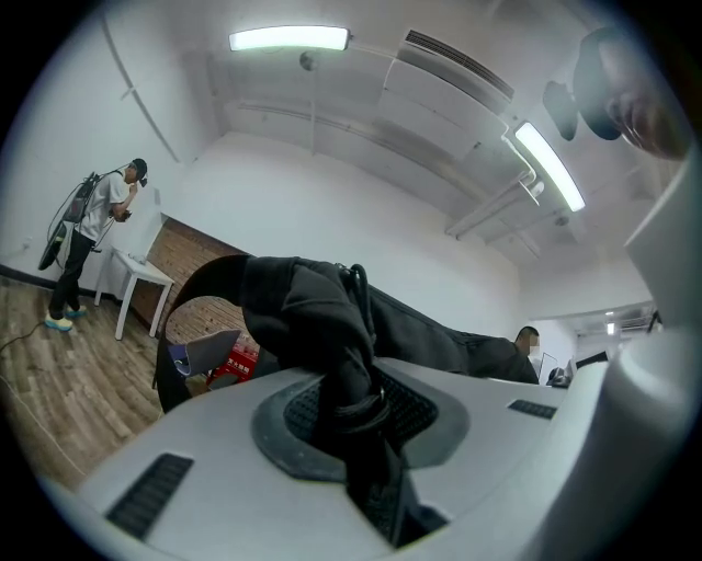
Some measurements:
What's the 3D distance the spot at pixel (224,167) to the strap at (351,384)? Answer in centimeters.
273 centimeters
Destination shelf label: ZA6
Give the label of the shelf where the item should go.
Shelf ZA6
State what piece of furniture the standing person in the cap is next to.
The standing person in the cap is next to a small white table.
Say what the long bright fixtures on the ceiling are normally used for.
They are normally used to light up a room.
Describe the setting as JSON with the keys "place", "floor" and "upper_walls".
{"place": "indoor room", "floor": "wood-look planks", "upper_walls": "white"}
